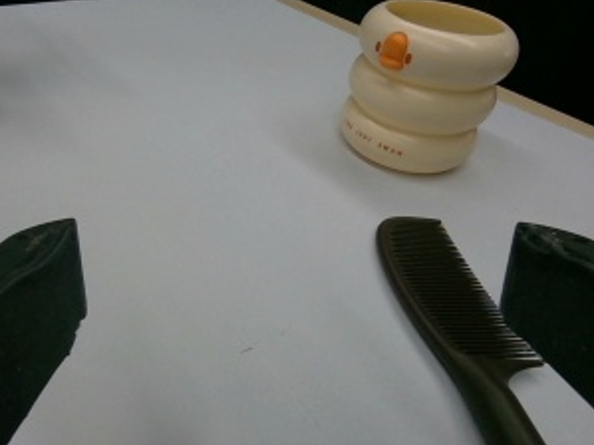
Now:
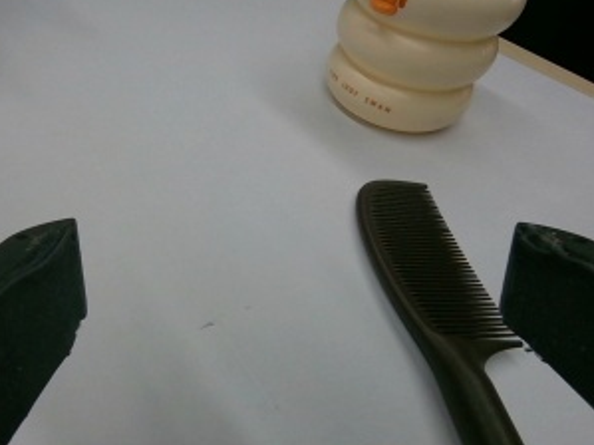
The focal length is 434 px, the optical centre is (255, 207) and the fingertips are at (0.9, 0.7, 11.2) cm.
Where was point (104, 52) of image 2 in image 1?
[138, 108]
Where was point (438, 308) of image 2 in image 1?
[460, 331]
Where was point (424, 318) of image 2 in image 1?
[448, 340]
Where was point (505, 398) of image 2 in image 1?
[529, 410]
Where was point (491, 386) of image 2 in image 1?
[515, 399]
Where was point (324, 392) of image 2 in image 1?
[359, 409]
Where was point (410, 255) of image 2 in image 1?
[430, 283]
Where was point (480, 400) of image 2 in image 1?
[505, 412]
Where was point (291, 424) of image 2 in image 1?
[329, 438]
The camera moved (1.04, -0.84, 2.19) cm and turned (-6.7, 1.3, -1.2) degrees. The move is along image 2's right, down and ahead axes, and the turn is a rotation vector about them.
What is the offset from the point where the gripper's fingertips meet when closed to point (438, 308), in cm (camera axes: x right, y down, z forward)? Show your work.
Same point in image 1: (460, 331)
Lens distortion: small
Without the rotation = (460, 331) rotated by (6.7, -1.3, 1.2) degrees = (441, 281)
Disparity in y = 281 - 308 = -27 px
Pixels from centre = 281 - 207 = 74 px
Depth = (focal length · move down - pixels from centre · move ahead) / disparity = (434 · (-0.84) - 74 · 2.19) / (-27) = (-364.56 - 162.06) / (-27) = -526.62 / (-27) = 19.5 cm
Right of the camera = (x - centre x) · depth / focal length = (438 - 255) · 19.5 / 434 = 8.2 cm
Down from the camera = (y - centre y) · depth / focal length = (308 - 207) · 19.5 / 434 = 4.5 cm
Offset = (right, down, depth) - fingertips = (8.2, 4.5, 19.5) - (0.9, 0.7, 11.2) = (7.3, 3.8, 8.3) cm
Would the fingertips close on that exact spot? no
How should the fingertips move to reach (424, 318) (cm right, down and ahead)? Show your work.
Same point in image 1: (448, 340)
Lens distortion: small
Without the rotation = (448, 340) rotated by (6.7, -1.3, 1.2) degrees = (429, 289)
Disparity in y = 289 - 318 = -29 px
Pixels from centre = 289 - 207 = 82 px
Depth = (focal length · move down - pixels from centre · move ahead) / disparity = (434 · (-0.84) - 82 · 2.19) / (-29) = (-364.56 - 179.58) / (-29) = -544.14 / (-29) = 18.8 cm
Right of the camera = (x - centre x) · depth / focal length = (424 - 255) · 18.8 / 434 = 7.3 cm
Down from the camera = (y - centre y) · depth / focal length = (318 - 207) · 18.8 / 434 = 4.8 cm
Offset = (right, down, depth) - fingertips = (7.3, 4.8, 18.8) - (0.9, 0.7, 11.2) = (6.4, 4.1, 7.6) cm
Would the fingertips close on that exact spot? no
